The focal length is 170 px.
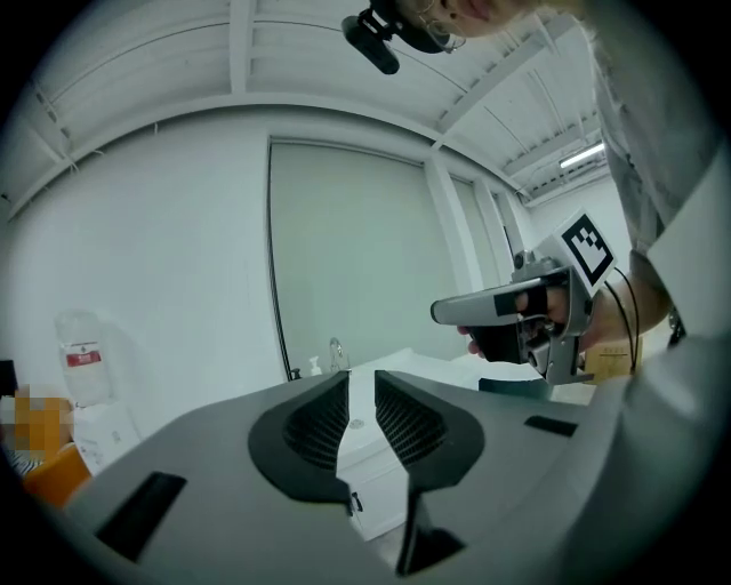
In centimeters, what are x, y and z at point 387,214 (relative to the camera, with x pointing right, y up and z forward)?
(17.9, 62.8, 132.1)

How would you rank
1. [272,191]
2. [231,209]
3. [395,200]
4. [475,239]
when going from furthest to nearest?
[475,239] > [395,200] > [272,191] > [231,209]

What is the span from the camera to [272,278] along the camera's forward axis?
0.92m

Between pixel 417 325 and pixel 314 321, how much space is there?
0.77 meters

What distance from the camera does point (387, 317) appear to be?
3.910 feet

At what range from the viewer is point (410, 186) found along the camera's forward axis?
4.905 feet

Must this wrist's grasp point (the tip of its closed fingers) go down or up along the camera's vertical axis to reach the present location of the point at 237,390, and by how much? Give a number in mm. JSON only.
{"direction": "down", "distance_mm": 410}

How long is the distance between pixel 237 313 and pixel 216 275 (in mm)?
211

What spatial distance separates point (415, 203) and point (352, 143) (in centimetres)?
78.9

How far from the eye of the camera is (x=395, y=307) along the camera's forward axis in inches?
48.39

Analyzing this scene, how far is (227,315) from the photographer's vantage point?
2.209 feet

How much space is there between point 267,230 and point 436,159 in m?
1.84

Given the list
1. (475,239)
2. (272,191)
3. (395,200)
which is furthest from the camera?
(475,239)

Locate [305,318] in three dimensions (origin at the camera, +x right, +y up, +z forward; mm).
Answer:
(-351, -155, 971)

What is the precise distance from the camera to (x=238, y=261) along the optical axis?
721mm

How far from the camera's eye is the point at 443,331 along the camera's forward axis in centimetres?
140.0

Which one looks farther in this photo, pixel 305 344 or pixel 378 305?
pixel 378 305

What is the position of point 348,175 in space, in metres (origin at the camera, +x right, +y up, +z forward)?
(-0.134, 0.935, 1.229)

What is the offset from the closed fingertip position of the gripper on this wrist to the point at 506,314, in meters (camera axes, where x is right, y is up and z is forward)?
(0.120, 0.032, 0.021)

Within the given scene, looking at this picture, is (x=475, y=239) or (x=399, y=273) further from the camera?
(x=475, y=239)

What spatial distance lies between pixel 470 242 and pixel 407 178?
0.88m

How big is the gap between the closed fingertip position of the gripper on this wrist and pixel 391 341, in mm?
1120

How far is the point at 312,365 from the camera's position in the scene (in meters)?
0.73

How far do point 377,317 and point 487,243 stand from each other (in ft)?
6.19

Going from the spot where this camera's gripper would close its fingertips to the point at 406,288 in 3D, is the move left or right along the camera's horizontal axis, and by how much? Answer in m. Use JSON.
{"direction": "right", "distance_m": 0.299}

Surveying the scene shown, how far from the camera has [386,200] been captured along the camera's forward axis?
4.396 feet

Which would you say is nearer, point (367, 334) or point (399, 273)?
point (367, 334)
